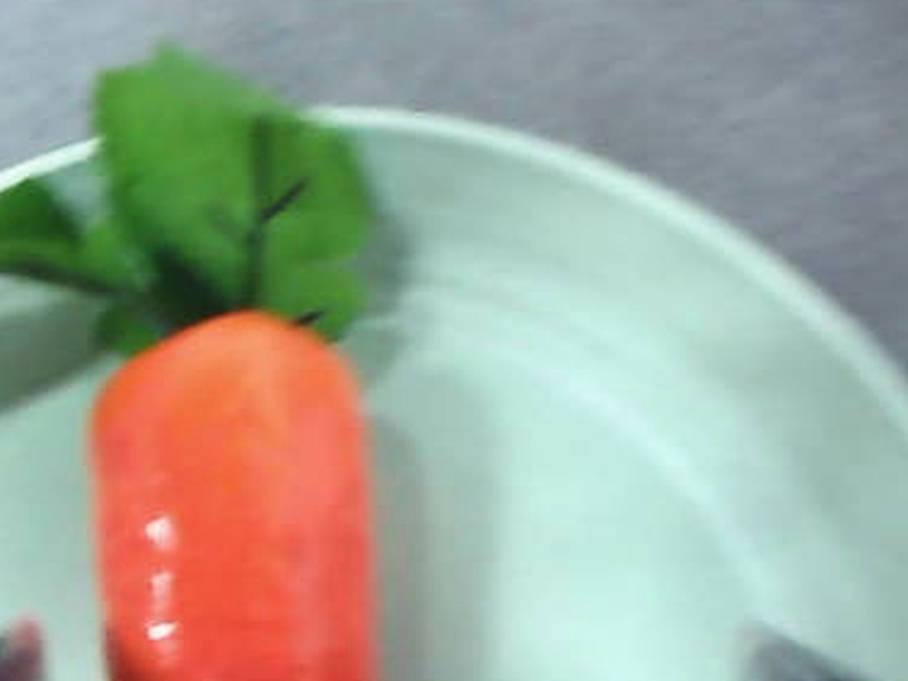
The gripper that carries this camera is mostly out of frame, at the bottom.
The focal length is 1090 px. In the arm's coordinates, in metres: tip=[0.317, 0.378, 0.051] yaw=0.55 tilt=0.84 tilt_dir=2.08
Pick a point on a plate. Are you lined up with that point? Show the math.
Plate: pixel (643, 447)
Spot straight below the gripper: (390, 675)
Error right in the picture ≈ 0.044 m
Error up in the picture ≈ 0.047 m
Picture right, in the arm's axes = (cos(yaw), sin(yaw)) = (cos(0.55), sin(0.55)) = (0.853, 0.523)
Picture up, in the arm's axes = (-sin(yaw), cos(yaw)) = (-0.523, 0.853)
Move = error right × picture right + error up × picture up = 0.044 × (0.853, 0.523) + 0.047 × (-0.523, 0.853) = (0.013, 0.063) m
Target = tip + move = (0.317, 0.378) + (0.013, 0.063) = (0.330, 0.441) m
Length of the move = √(0.013² + 0.063²) = 0.064 m
Lined up (within 0.02 m)? 0.064 ≥ 0.02, so no
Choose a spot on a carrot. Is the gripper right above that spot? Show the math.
Carrot: pixel (228, 435)
Spot straight below the gripper: (390, 675)
Error right in the picture ≈ -0.022 m
Error up in the picture ≈ 0.027 m
Picture right, in the arm's axes = (cos(yaw), sin(yaw)) = (cos(0.55), sin(0.55)) = (0.853, 0.523)
Picture up, in the arm's axes = (-sin(yaw), cos(yaw)) = (-0.523, 0.853)
Move = error right × picture right + error up × picture up = -0.022 × (0.853, 0.523) + 0.027 × (-0.523, 0.853) = (-0.033, 0.012) m
Target = tip + move = (0.317, 0.378) + (-0.033, 0.012) = (0.284, 0.390) m
Length of the move = √((-0.033)² + 0.012²) = 0.035 m
Lined up (within 0.02 m)? 0.035 ≥ 0.02, so no
